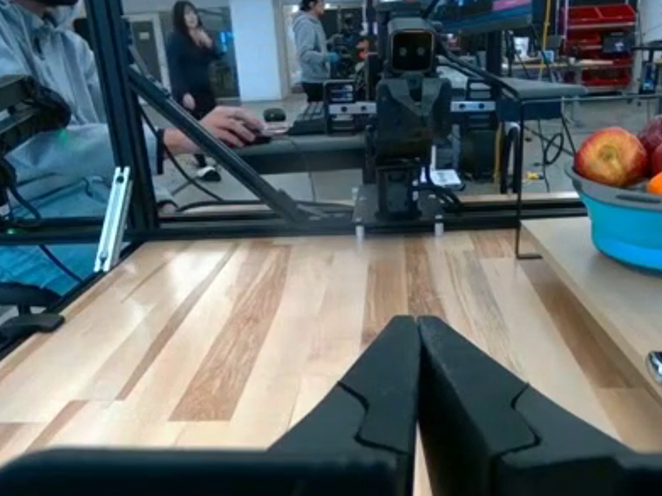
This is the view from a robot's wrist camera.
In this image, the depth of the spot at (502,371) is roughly 0.08 m.
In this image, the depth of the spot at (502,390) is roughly 0.07 m.
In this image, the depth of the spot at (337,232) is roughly 0.76 m.
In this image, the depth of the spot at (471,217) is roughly 0.74 m.
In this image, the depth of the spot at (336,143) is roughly 1.11 m.
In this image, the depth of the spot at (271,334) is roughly 0.50 m.
